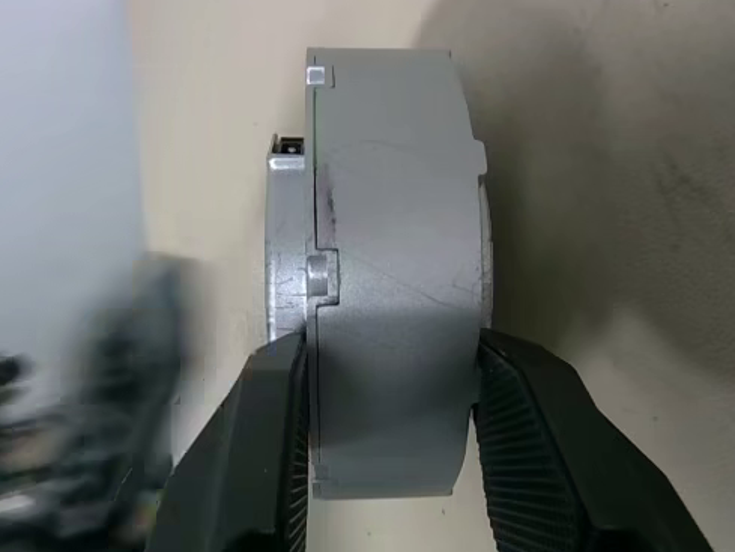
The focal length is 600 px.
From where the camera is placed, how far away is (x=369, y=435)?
0.304ft

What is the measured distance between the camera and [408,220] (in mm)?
87

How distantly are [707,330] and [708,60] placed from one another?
0.131 feet

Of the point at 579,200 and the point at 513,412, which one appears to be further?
the point at 579,200

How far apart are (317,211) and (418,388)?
0.099 ft

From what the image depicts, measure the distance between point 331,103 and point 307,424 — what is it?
51 millimetres

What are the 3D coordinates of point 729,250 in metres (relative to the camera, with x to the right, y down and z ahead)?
(0.053, -0.004, 0.091)

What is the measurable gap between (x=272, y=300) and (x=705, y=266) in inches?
2.60

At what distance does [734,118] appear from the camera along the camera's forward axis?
0.089 metres

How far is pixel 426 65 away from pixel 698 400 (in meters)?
0.070

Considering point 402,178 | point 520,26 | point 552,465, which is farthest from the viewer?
point 520,26

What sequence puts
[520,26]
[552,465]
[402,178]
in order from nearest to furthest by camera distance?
[552,465] < [402,178] < [520,26]

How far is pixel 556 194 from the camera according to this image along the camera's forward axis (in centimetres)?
11.7

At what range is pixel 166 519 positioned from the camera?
0.197 feet

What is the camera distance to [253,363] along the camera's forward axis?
0.078m

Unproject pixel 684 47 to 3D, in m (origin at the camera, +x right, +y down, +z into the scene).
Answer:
(0.048, -0.035, 0.094)

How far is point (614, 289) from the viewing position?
0.355ft

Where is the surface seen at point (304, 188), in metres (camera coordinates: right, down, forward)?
(-0.010, -0.014, 0.096)

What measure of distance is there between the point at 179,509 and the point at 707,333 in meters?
0.081

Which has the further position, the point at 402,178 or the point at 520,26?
the point at 520,26

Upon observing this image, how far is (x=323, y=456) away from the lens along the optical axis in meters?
0.095

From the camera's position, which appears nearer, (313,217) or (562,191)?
(313,217)

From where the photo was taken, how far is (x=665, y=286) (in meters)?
0.100
